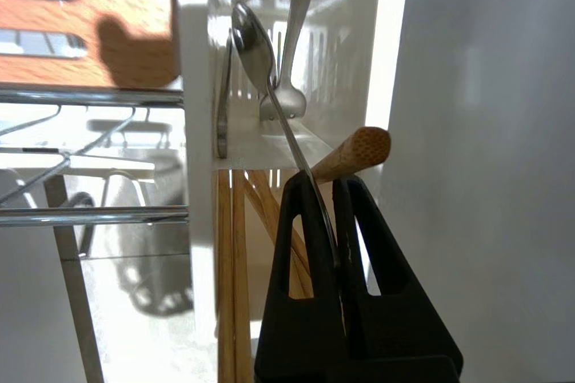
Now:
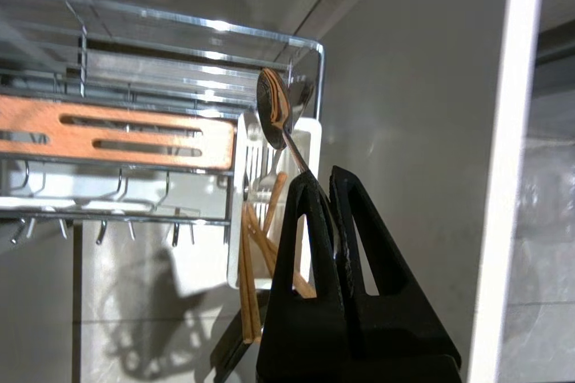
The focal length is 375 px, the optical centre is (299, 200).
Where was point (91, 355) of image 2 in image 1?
[95, 291]
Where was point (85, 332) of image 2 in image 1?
[86, 269]
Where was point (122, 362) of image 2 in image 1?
[132, 298]
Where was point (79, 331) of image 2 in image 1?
[79, 268]
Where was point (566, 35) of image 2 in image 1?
out of view
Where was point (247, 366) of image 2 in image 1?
hidden
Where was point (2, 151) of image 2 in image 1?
out of view
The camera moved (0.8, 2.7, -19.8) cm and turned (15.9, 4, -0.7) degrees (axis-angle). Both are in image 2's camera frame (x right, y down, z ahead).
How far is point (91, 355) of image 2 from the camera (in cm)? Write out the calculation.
In image 1: (95, 291)
Lens distortion: small
With the camera's turn undone = (95, 291) rotated by (-15.9, -4, 0.7) degrees = (30, 417)
Shift in y = 417 - 355 = 62 px
Pixels from centre = 417 - 200 = 217 px
Depth = (focal length * move down - pixels from centre * move ahead) / shift = (375 * 2.7 - 217 * (-19.8)) / 62 = (1012.5 - (-4296.6)) / 62 = 5309.1 / 62 = 85.6 cm
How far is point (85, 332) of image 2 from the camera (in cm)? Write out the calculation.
In image 1: (86, 269)
Lens distortion: small
With the camera's turn undone = (86, 269) rotated by (-15.9, -4, 0.7) degrees = (24, 389)
Shift in x = 24 - 85 = -61 px
Pixels from centre = 24 - 299 = -275 px
Depth = (focal length * move right - pixels from centre * move ahead) / shift = (375 * 0.8 - (-275) * (-19.8)) / (-61) = (300 - 5445) / (-61) = -5145 / (-61) = 84.3 cm
